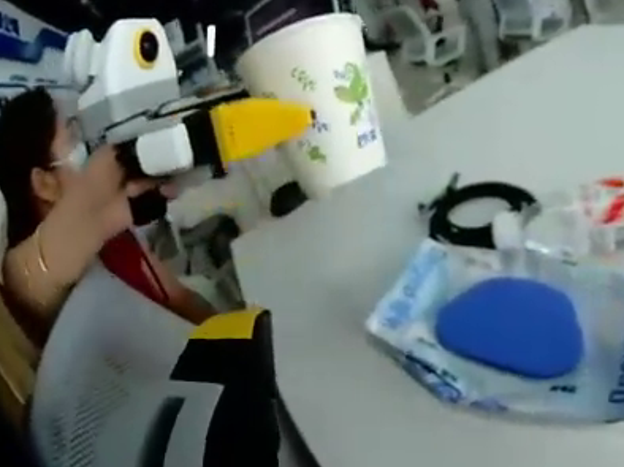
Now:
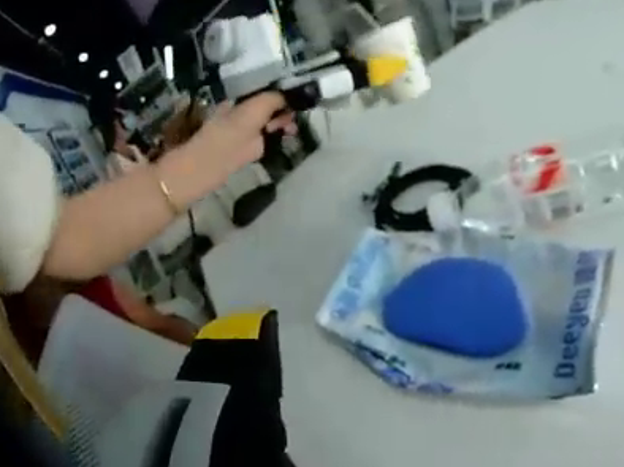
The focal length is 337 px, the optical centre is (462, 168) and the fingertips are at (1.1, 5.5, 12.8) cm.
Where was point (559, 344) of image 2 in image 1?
[616, 371]
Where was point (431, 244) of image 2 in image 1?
[491, 262]
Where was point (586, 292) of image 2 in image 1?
out of view
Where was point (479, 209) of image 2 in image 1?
[542, 232]
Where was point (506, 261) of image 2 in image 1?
[567, 287]
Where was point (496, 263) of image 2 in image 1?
[557, 287]
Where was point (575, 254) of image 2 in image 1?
out of view
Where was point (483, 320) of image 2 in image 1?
[541, 342]
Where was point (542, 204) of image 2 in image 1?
[608, 235]
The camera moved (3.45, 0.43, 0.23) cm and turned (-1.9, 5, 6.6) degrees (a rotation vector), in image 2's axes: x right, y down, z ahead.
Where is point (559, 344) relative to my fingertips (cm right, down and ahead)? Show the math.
In image 1: (616, 371)
Lens distortion: too large to triangulate
Depth by eye ≈ 16.6 cm
Right of the camera ≈ 5.5 cm
Down from the camera ≈ 10.0 cm
Offset = (right, down, depth) - fingertips = (5.5, 10.0, 16.6) - (1.1, 5.5, 12.8) = (4.4, 4.5, 3.8) cm
Would closing now pinch that exact spot? no
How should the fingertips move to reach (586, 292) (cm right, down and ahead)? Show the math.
In image 1: out of view, so can't triangulate
Depth by eye ≈ 18.0 cm
Right of the camera ≈ 7.3 cm
Down from the camera ≈ 7.3 cm
Offset = (right, down, depth) - fingertips = (7.3, 7.3, 18.0) - (1.1, 5.5, 12.8) = (6.2, 1.8, 5.2) cm
Would closing now pinch that exact spot? no
